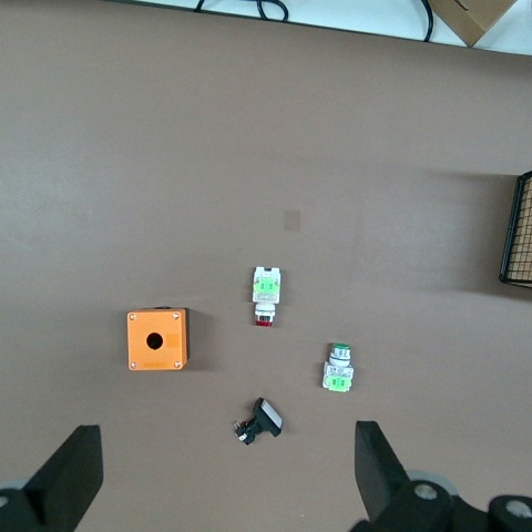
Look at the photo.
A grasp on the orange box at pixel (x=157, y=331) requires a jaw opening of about 0.079 m.
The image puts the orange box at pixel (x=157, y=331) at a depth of 0.563 m.
